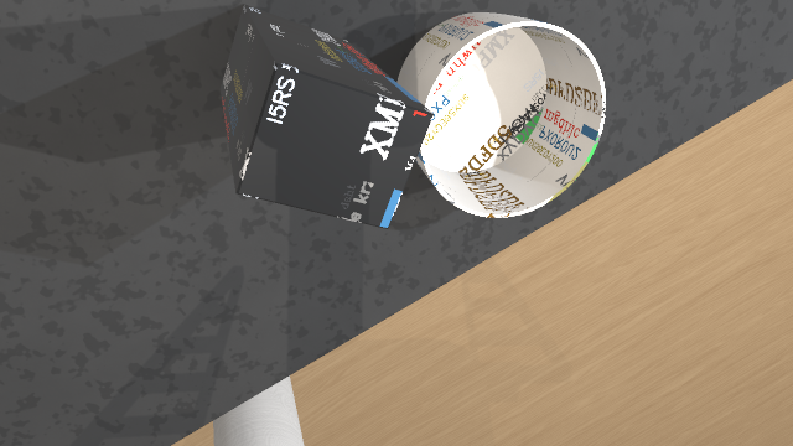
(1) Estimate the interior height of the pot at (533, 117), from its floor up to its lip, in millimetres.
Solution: 58mm
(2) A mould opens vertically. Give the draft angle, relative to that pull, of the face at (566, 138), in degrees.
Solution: 3 deg
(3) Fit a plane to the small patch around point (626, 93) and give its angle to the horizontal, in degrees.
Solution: 0 deg
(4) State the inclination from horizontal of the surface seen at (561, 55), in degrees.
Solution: 86 deg
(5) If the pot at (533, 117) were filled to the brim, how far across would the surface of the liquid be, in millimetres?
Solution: 104mm
